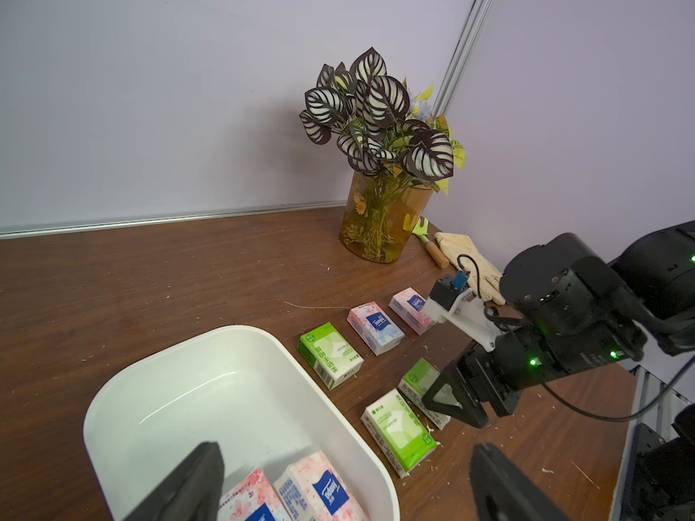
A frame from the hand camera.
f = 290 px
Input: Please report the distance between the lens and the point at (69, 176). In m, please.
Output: 0.414
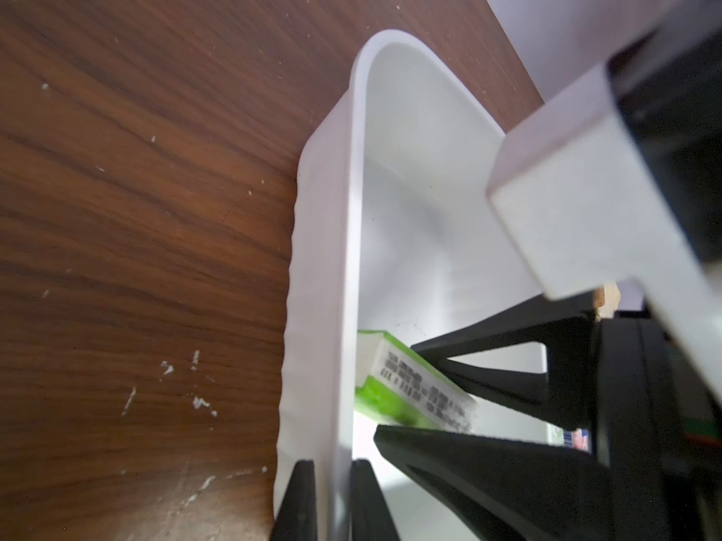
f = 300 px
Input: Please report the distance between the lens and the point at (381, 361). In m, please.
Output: 0.119
